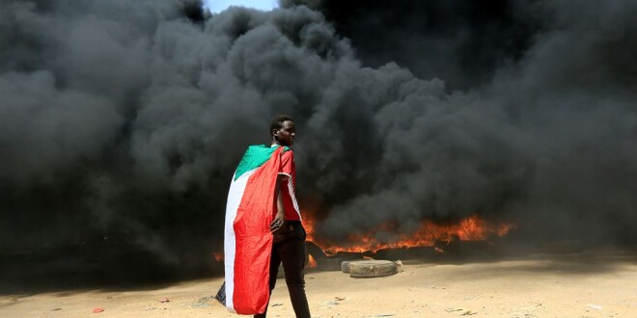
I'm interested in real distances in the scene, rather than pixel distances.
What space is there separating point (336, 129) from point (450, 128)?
9.67ft

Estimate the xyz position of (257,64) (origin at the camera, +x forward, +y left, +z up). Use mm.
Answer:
(11727, 1593, 2471)

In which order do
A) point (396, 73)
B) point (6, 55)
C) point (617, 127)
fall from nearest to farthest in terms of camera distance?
point (6, 55) → point (617, 127) → point (396, 73)

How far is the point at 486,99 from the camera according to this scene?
12.8 metres

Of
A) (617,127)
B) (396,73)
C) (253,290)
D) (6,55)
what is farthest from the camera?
(396,73)

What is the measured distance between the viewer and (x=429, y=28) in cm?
1495

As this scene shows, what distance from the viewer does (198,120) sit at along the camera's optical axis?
10.6 meters

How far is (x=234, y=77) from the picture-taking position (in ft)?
37.8

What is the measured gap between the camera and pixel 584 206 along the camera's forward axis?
11.6 meters

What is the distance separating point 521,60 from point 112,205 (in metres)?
11.5

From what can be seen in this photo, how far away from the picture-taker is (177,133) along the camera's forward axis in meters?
10.3

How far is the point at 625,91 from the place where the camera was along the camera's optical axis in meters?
11.4

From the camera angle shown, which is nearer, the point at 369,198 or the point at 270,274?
the point at 270,274

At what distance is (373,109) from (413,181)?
283cm

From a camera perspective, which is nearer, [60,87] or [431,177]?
[60,87]

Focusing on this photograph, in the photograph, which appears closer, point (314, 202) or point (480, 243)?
point (480, 243)

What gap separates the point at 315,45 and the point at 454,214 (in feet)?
20.9

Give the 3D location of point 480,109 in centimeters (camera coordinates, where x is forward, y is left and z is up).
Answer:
(1224, -439, 135)

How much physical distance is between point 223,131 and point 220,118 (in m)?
0.33

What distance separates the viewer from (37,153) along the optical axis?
905 cm

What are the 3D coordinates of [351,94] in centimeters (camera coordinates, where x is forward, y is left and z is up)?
(1224, -90, 174)

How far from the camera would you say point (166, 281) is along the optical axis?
8172 millimetres

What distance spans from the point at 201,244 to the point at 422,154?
5.95 m
